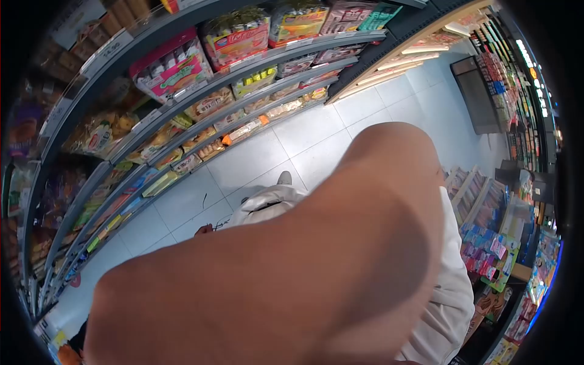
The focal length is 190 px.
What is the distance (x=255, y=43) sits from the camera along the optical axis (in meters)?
0.372

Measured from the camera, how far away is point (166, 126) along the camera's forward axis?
0.536 m

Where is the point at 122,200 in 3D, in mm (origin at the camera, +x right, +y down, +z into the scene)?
(-1012, 52, 862)

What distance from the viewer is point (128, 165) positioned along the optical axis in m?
0.632

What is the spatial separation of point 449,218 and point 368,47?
98.8cm

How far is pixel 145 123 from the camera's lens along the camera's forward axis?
16.00 inches

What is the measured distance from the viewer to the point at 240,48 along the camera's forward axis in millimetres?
382

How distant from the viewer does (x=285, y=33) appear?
0.391 metres

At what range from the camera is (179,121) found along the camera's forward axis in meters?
0.576

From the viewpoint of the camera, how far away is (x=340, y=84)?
44.01 inches

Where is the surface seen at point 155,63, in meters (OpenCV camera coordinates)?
(-0.278, -0.283, 0.265)

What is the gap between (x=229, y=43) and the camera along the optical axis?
0.324 meters

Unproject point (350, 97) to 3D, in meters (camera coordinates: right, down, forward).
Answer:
(0.642, -0.904, 1.531)
